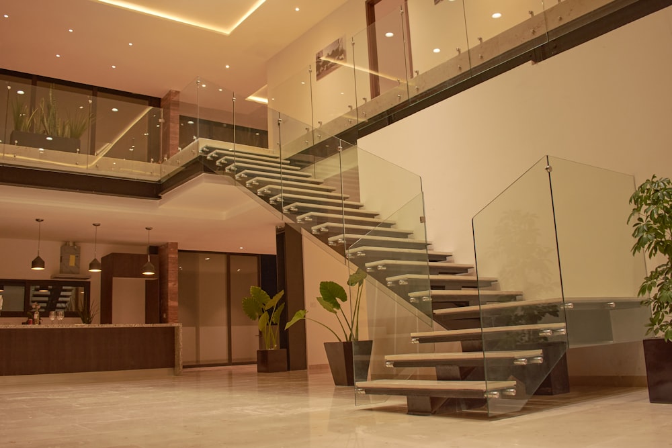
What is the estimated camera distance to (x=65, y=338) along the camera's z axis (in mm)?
10648

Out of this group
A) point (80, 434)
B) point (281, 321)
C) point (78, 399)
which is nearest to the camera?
point (80, 434)

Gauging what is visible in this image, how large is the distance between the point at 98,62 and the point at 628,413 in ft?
40.1

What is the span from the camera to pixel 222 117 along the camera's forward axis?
928 cm

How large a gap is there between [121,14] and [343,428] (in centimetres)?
973

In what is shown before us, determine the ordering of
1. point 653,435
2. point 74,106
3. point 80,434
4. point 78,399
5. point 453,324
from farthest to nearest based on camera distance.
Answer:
point 74,106 > point 78,399 > point 453,324 > point 80,434 > point 653,435

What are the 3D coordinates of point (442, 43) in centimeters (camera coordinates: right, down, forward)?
(139, -236, 768)

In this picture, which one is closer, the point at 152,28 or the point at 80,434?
the point at 80,434

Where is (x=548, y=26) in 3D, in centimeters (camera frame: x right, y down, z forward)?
(234, -218, 650)

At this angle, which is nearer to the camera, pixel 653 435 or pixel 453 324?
pixel 653 435

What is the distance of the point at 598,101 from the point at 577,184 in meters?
1.42

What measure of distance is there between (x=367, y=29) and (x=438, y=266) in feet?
14.3

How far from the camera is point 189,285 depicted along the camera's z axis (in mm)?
15320

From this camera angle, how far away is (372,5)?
10.8 meters

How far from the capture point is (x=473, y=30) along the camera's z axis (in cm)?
729

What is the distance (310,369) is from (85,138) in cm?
586

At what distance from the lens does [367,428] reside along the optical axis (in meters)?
3.68

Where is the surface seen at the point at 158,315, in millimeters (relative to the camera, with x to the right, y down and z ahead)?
(-4090, 2111, 13609)

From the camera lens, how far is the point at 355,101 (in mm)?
9125

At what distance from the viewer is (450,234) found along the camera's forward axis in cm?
747

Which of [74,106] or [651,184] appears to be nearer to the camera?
[651,184]

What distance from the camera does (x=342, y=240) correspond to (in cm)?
644

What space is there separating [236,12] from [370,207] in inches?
255
